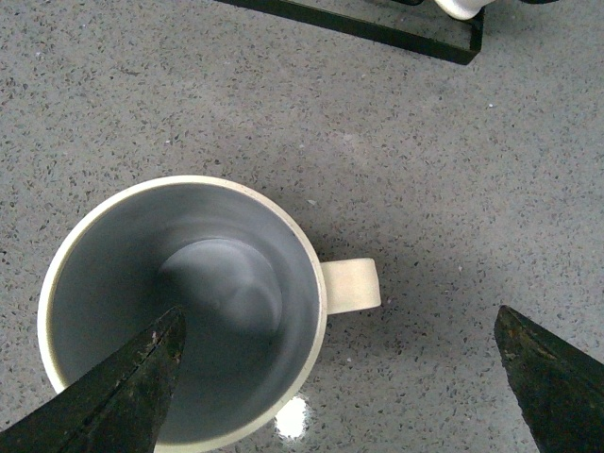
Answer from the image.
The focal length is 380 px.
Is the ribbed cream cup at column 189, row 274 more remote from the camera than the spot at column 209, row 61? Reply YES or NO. NO.
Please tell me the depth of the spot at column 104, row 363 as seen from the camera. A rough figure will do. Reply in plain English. Along the camera's viewing axis, the spot at column 104, row 363 is 8 cm out.
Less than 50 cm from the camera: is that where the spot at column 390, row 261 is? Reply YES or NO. YES.
